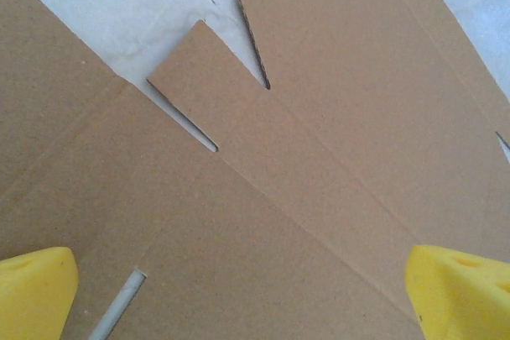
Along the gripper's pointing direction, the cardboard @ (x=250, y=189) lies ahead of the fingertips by 4.5 centimeters.
